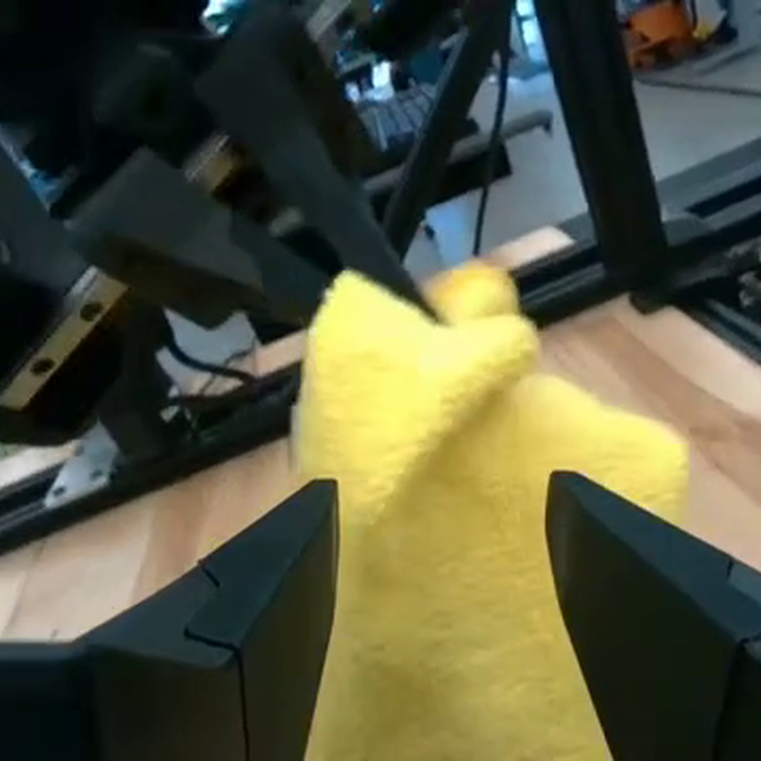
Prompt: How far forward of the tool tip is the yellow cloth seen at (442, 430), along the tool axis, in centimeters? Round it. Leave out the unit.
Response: 2

